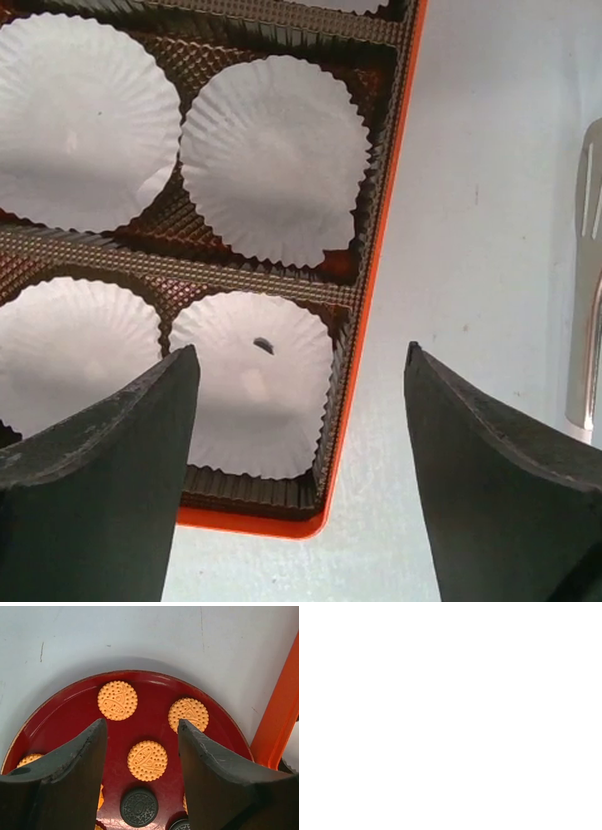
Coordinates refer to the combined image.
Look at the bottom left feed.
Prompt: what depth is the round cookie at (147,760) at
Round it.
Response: 0.29 m

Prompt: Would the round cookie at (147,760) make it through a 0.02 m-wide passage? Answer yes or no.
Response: no

